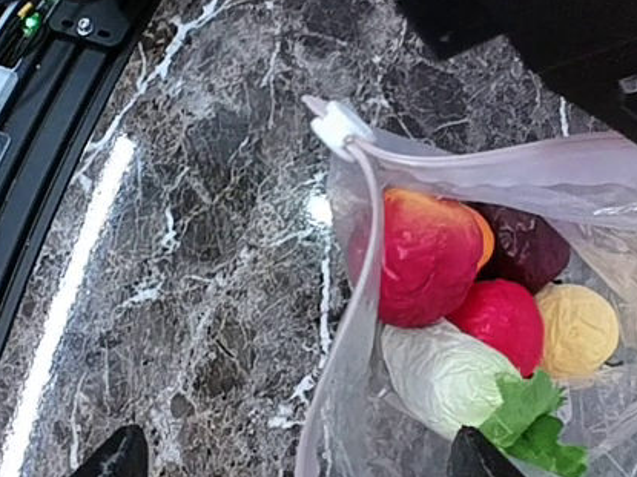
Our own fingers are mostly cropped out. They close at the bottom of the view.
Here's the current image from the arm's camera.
1. what's the forward distance to the red ball seen at (x=498, y=312) from the fingertips along the gripper's axis
[millimetres]
175 millimetres
2. Estimate the straight-line distance from the gripper tips to the yellow ball seen at (x=579, y=318). [millimetres]
294 millimetres
3. For alignment with the red ball seen at (x=498, y=312), is a rightward move of the end effector required?
Yes
